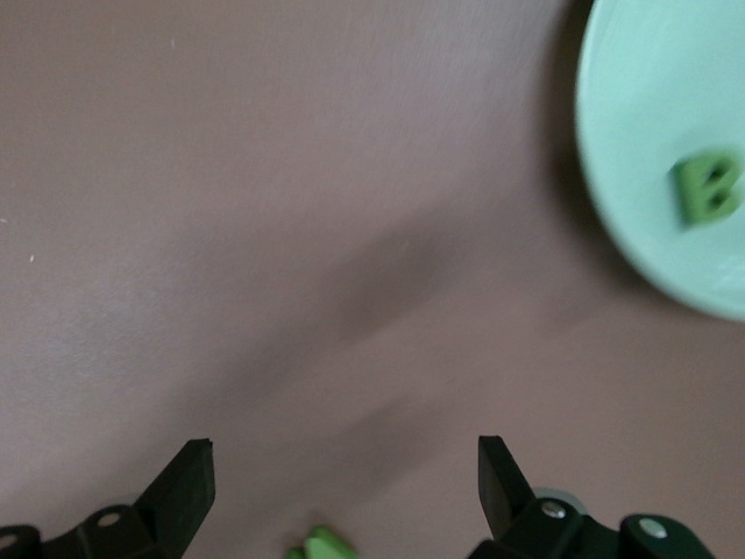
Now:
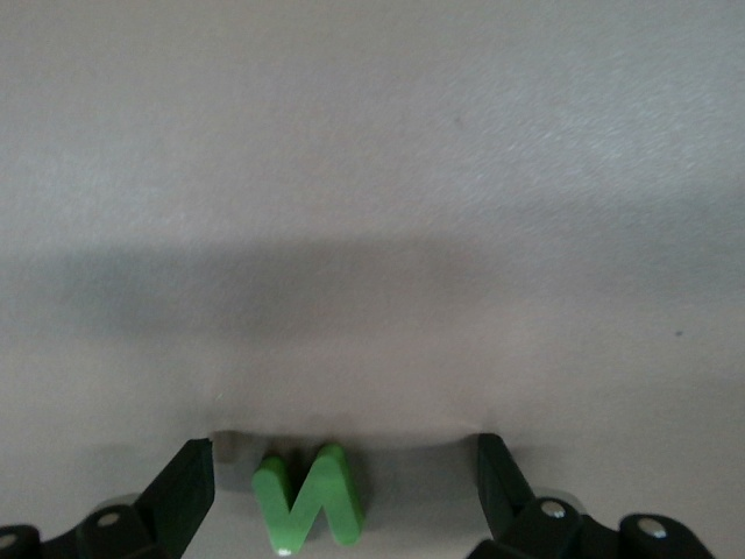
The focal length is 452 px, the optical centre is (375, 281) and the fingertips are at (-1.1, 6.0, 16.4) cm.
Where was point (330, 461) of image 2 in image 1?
[321, 543]
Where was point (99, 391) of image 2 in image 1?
out of view
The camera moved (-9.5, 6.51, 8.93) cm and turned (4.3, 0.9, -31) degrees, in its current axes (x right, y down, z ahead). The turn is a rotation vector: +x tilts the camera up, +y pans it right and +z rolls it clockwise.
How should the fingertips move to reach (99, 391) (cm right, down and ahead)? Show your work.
Same point in image 1: out of view, so can't triangulate
Depth by eye ≈ 15.2 cm
Right of the camera ≈ -9.4 cm
Down from the camera ≈ 3.8 cm
From the fingertips = (right, down, depth) − fingertips = (-9.4, 3.8, 15.2) − (-1.1, 6.0, 16.4) = (-8.3, -2.2, -1.2) cm
Between the fingers? no
